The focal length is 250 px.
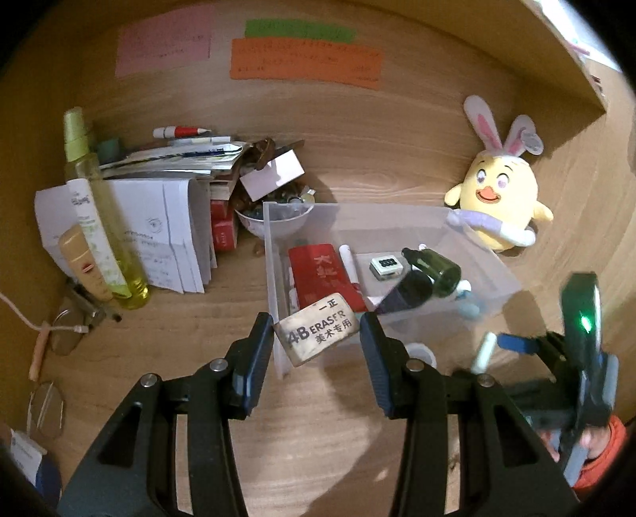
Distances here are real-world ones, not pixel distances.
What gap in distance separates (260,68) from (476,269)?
0.380m

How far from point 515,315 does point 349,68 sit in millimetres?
416

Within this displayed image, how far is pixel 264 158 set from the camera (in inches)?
9.73

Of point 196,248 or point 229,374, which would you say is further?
point 196,248

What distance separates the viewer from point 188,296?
243mm

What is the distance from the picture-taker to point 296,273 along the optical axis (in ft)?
0.851

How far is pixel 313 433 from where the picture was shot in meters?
0.152

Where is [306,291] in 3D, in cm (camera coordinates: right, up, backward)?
(-1.0, -3.4, -23.4)

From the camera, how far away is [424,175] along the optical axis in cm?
39.4

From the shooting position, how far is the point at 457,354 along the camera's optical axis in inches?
8.40

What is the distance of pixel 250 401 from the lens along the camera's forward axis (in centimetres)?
6.5

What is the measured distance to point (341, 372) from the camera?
0.648ft

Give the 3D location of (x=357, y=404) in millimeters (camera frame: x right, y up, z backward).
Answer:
(34, -123, -174)

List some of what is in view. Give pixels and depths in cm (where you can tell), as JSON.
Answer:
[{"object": "red booklet", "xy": [318, 274], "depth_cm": 25.6}, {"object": "cable", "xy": [24, 318]}, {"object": "small bowl", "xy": [274, 222]}, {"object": "green spray bottle", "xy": [99, 222]}, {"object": "clear plastic bin", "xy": [493, 274]}, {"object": "yellow bunny-eared plush", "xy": [499, 199], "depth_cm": 30.0}]

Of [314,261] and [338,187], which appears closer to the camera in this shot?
[314,261]

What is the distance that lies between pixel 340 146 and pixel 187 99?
234mm

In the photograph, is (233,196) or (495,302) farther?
(233,196)

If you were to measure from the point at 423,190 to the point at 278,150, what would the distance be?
285 millimetres
